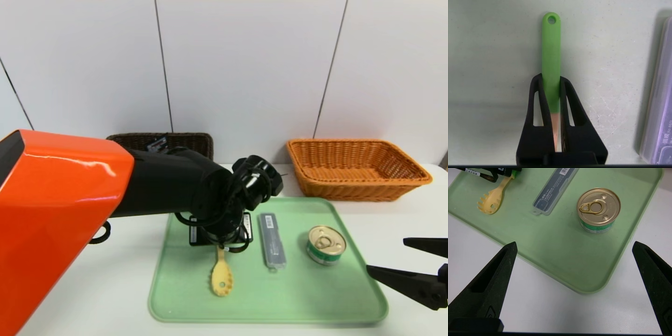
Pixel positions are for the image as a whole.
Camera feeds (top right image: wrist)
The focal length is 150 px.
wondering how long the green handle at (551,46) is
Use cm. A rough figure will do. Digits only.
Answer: 8
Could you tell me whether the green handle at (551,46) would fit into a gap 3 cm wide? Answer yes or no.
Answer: yes
